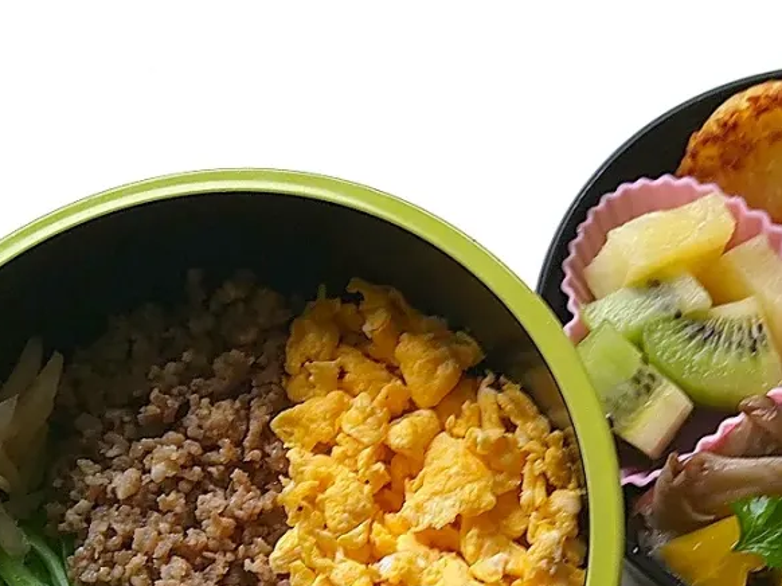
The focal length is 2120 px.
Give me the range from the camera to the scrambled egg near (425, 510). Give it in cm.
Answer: 34.5
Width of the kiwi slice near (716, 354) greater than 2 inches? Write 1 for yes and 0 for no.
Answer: 0
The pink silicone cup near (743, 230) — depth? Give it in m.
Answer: 0.392
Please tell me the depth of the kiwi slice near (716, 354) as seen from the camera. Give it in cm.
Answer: 37.9
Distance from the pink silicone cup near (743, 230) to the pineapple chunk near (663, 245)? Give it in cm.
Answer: 1.9
